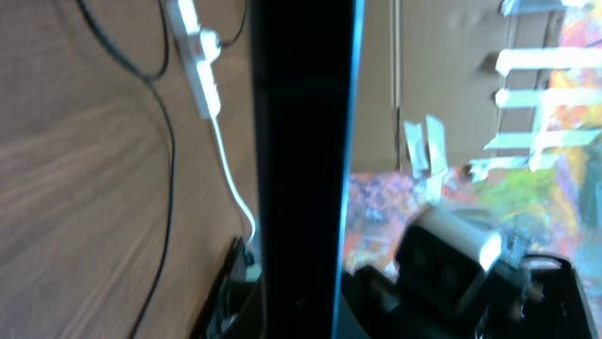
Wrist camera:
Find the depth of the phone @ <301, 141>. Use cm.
Maybe 5.0 cm.

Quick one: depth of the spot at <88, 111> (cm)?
32.6 cm or so.

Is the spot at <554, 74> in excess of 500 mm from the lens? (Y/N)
Y.

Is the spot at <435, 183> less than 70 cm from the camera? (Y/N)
N.

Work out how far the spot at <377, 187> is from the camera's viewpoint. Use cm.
Estimated at 106.7 cm.

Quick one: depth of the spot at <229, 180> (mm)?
Roughly 683 mm from the viewpoint.

